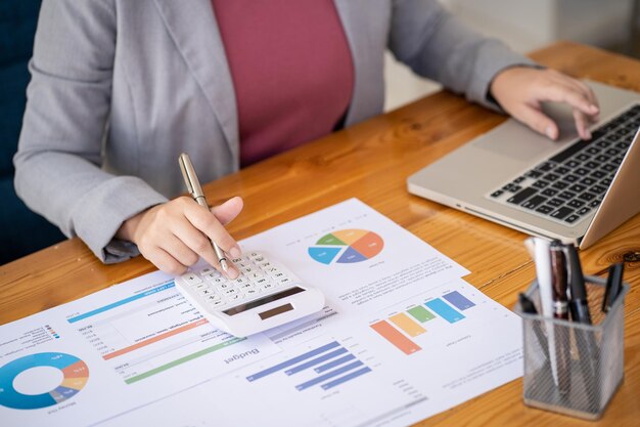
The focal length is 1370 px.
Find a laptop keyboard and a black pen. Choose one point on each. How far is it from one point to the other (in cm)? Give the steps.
Laptop keyboard: at (573, 173), depth ≈ 154.5 cm
Black pen: at (561, 314), depth ≈ 119.5 cm
Gap in the image plane ≈ 15.3 cm
Depth gap = 154.5 - 119.5 = 35.0 cm
Distance = √(gap in the image plane² + depth gap²) = √(15.3² + 35.0²) = 38.2 cm
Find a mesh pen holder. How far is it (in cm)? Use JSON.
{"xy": [574, 356], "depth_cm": 119.6}
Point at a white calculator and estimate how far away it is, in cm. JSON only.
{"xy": [249, 295], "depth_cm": 137.8}
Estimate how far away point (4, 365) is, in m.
1.35
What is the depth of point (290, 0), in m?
1.80
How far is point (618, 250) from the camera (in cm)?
142.0
